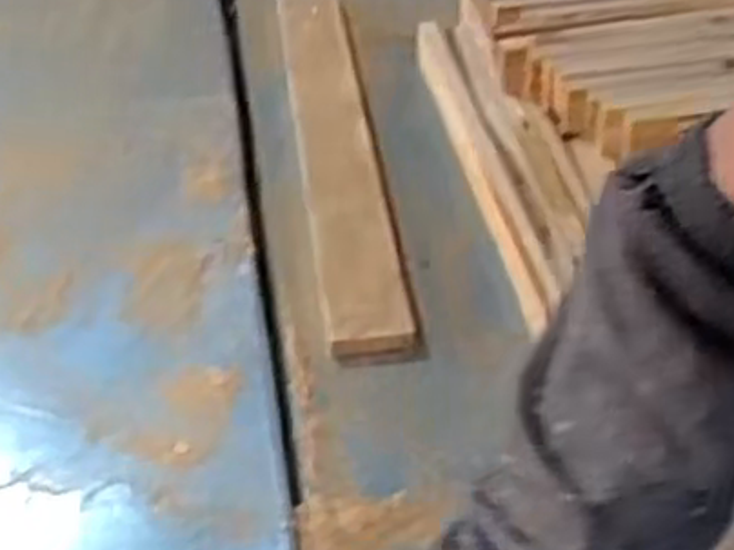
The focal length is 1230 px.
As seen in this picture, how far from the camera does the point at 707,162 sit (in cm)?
46.0

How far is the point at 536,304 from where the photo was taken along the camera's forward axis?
991 mm

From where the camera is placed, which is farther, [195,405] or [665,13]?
[665,13]

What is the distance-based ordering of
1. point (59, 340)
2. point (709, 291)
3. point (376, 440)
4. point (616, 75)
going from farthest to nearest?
point (616, 75), point (59, 340), point (376, 440), point (709, 291)

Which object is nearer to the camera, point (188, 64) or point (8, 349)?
point (8, 349)

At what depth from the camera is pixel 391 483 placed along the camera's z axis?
87.1 centimetres

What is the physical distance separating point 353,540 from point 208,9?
0.743 m

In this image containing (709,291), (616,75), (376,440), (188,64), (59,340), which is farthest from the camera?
(188,64)

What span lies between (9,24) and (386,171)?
1.684 feet

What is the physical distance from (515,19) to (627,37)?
107mm

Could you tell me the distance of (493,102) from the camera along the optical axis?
3.823 ft

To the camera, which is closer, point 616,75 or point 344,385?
point 344,385

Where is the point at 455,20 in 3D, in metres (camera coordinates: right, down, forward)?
(0.092, -0.265, 1.264)

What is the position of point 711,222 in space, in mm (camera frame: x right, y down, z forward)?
(124, -19, 445)

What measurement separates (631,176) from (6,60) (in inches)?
38.74

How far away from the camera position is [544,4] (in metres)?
1.176

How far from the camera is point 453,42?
1.233 meters

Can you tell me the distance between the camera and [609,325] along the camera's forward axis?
473mm

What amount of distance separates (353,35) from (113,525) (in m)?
0.633

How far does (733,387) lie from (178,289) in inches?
25.11

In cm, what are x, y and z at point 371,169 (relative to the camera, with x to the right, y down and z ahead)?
(0.4, -9.7, 112.2)

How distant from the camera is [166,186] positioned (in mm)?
1094

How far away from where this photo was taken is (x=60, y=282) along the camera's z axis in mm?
1033
